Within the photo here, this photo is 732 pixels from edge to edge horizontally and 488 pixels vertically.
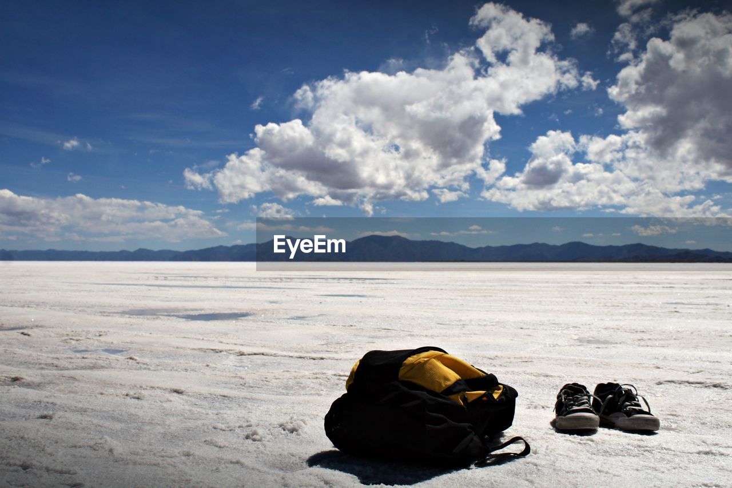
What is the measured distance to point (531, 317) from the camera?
1023 centimetres

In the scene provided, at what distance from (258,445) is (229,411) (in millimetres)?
889

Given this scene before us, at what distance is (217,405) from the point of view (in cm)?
417

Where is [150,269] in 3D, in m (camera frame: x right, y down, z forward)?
(-23.42, 2.74, 52.88)

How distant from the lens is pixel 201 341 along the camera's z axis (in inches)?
289

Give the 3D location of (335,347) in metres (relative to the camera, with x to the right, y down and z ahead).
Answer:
(-0.43, 1.47, 6.89)

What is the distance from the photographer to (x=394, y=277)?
32.5m

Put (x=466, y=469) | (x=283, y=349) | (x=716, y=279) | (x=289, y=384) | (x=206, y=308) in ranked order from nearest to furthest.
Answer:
1. (x=466, y=469)
2. (x=289, y=384)
3. (x=283, y=349)
4. (x=206, y=308)
5. (x=716, y=279)

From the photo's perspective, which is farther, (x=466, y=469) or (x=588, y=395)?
(x=588, y=395)

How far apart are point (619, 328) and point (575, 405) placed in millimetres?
5963

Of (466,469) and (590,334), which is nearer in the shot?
(466,469)

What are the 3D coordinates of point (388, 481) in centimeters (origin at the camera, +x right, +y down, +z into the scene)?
(12, 132, 270)

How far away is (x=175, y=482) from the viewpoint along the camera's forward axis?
2.66 m

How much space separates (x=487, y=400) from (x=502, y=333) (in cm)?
515

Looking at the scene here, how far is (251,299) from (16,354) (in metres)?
8.57

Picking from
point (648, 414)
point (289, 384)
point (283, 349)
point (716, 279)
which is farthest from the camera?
point (716, 279)

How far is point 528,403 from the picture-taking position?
4203 millimetres

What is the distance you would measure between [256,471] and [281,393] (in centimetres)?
178

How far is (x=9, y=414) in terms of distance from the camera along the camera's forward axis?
12.5ft

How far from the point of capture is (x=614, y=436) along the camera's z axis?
3406 mm

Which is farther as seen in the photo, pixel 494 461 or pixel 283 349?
pixel 283 349

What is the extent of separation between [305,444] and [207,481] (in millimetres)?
738

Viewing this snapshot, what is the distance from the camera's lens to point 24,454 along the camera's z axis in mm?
3012
